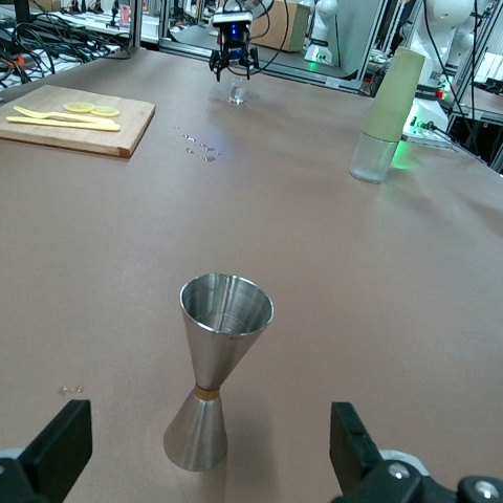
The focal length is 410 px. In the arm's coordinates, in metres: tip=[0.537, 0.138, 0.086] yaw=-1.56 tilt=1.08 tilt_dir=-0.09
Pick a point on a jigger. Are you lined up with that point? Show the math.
Jigger: at (228, 311)
Spot straight below the gripper: below the picture
Error right in the picture ≈ 0.007 m
Error up in the picture ≈ 0.066 m
Picture right, in the arm's axes = (cos(yaw), sin(yaw)) = (cos(-1.56), sin(-1.56)) = (0.011, -1.000)
Picture up, in the arm's axes = (-sin(yaw), cos(yaw)) = (1.000, 0.011)
Move = error right · picture right + error up · picture up = 0.007 · (0.011, -1.000) + 0.066 · (1.000, 0.011) = (0.066, -0.006) m
Goal = tip + move = (0.537, 0.138) + (0.066, -0.006) = (0.603, 0.132) m
Length of the move = √(0.066² + (-0.006)²) = 0.066 m
Lined up (within 0.02 m)? 0.066 ≥ 0.02, so no
